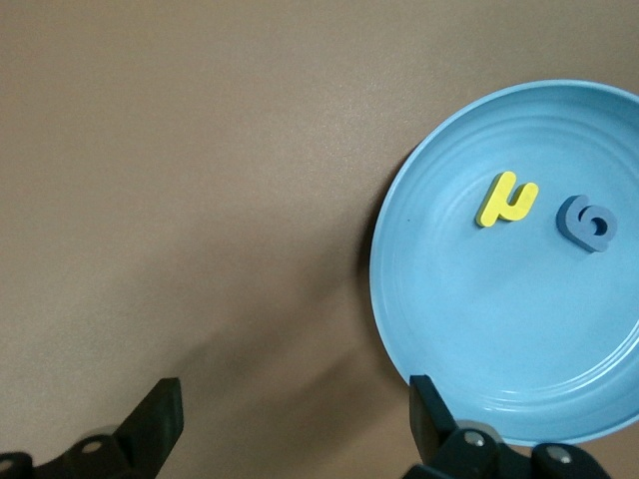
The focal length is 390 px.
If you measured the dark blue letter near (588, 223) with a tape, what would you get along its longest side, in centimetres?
Approx. 3.4 centimetres

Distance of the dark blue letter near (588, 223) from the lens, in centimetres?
Approx. 21.7 centimetres

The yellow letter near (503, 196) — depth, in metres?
Approx. 0.213 metres

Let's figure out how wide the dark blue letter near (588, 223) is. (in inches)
Approx. 0.9 inches

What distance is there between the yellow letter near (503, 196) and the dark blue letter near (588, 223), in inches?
Approx. 2.1 inches

